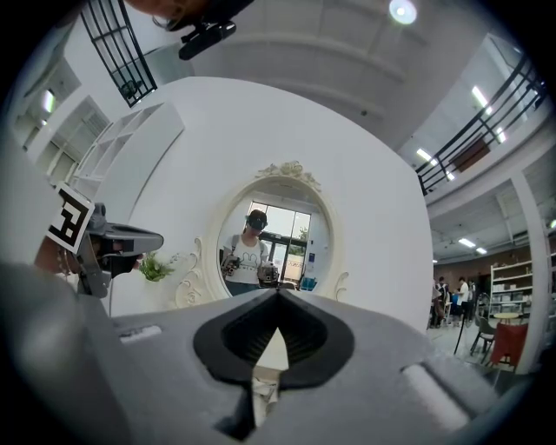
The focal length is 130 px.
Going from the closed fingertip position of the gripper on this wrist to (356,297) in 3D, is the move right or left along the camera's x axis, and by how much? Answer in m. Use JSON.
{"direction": "right", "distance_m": 0.319}

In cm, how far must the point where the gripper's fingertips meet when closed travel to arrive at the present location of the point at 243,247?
44.2

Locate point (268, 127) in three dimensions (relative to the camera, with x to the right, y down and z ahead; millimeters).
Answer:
(-65, -621, 746)

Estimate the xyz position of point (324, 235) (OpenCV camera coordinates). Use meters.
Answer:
(0.198, 0.060, 0.546)

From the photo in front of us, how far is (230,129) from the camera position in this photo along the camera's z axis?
72.7 centimetres

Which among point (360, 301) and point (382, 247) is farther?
point (382, 247)

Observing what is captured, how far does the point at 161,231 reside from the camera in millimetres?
485

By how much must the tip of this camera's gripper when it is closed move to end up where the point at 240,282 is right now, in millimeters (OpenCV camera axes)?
(-144, 186, 369)

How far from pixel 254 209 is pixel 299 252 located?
266 mm

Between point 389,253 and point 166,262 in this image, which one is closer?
point 166,262

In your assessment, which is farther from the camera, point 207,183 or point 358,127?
point 358,127

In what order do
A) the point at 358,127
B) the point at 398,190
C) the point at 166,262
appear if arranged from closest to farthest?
the point at 166,262, the point at 398,190, the point at 358,127

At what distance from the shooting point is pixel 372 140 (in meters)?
0.821

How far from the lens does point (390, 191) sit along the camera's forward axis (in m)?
0.643

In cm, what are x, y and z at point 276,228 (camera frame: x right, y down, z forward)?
(-0.9, 2.6, 56.0)

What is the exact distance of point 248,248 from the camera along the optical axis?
525 mm

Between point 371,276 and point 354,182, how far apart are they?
48.0 centimetres

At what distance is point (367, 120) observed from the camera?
318.2 centimetres

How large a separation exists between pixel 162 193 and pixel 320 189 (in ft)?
2.645

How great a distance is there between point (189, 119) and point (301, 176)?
3.488 ft

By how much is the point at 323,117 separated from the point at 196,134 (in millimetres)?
960

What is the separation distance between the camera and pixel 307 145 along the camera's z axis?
2.300 feet

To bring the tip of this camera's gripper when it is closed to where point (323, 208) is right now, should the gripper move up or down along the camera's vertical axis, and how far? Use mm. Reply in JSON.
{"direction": "up", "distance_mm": 115}

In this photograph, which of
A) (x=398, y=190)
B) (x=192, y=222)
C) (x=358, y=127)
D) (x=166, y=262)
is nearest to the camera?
(x=166, y=262)

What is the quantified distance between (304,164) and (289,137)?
0.239 meters

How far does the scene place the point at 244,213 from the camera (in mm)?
562

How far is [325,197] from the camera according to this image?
56.0 cm
